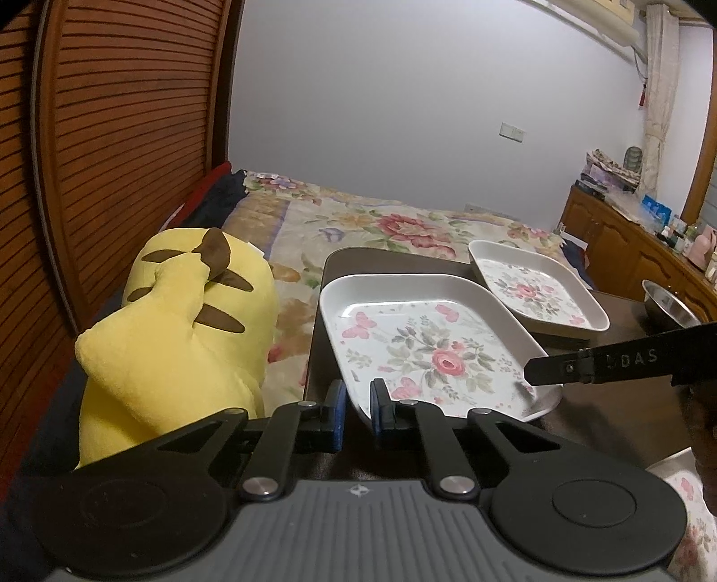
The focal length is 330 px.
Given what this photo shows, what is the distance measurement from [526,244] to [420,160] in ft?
3.224

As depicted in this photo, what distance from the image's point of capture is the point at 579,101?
155.3 centimetres

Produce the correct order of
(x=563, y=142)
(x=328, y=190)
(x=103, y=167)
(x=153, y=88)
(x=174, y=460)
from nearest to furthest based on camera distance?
(x=174, y=460)
(x=103, y=167)
(x=153, y=88)
(x=328, y=190)
(x=563, y=142)

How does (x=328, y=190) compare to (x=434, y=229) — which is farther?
(x=328, y=190)

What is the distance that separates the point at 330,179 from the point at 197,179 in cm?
118.0

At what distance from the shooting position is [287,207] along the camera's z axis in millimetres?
1046

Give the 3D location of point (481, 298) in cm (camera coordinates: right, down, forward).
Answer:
(9.8, -1.2, 26.2)

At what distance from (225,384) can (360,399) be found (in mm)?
176

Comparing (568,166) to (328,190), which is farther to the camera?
(568,166)

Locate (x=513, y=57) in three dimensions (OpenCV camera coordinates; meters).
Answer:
(0.938, -1.573, 1.450)

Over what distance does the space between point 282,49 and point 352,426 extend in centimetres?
209.3

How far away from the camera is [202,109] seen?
0.799m

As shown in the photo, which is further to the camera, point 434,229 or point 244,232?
point 434,229

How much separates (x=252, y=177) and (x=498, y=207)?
5.388ft

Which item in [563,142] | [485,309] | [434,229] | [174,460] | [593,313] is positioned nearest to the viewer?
[174,460]

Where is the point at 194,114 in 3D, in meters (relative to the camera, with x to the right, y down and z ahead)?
(-0.485, -0.578, 0.759)

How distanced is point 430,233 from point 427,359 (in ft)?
3.230

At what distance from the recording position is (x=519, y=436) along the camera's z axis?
0.083 metres

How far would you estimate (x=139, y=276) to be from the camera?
0.353 m

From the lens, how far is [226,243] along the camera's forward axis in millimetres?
397

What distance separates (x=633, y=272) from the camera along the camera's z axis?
4.480ft

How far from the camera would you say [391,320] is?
0.796 feet

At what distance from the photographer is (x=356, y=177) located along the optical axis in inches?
77.72
